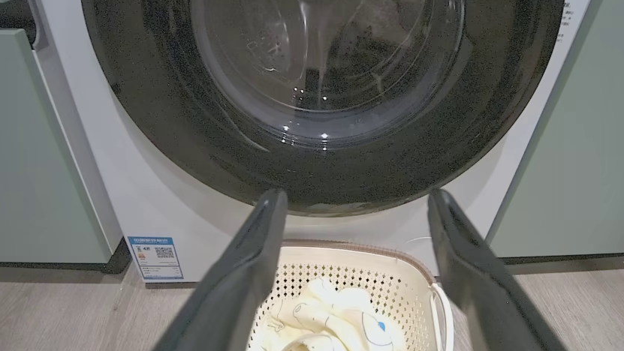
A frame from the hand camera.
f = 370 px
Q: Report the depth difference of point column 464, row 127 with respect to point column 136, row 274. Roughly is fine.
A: -13 in
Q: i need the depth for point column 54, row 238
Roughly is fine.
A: 25 in
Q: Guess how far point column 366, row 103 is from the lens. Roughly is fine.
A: 20 in
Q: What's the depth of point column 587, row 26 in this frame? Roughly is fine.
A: 15 in
